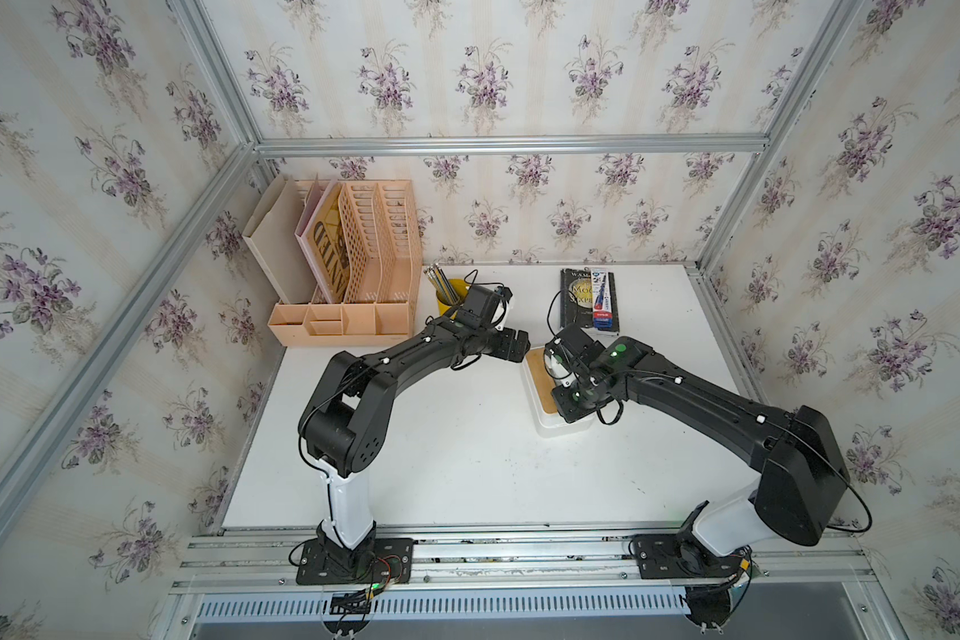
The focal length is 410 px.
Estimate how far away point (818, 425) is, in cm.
44.0
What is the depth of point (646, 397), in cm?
54.7
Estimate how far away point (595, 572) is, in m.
0.73
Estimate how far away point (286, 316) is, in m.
1.03
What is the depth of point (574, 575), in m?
0.73
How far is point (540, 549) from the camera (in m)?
0.76
